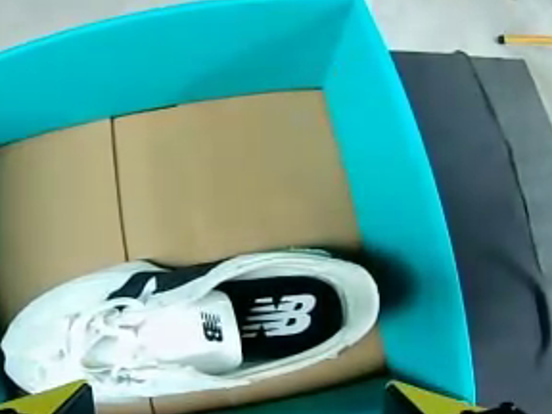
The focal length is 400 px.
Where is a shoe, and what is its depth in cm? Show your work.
Location: (137, 330)
Edges: (185, 268), (196, 390)
Size in pixels = √((196 − 185)² + (390 − 268)²) = 122 px
True size ≈ 8.2 cm
Depth = focal length × true size / size in pixels = 400 × 8.2 / 122 = 26.9 cm
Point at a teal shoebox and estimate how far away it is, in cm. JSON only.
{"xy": [242, 46], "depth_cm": 29.5}
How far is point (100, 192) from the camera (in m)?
0.354
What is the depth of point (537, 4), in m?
1.381
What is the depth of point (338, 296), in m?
0.280
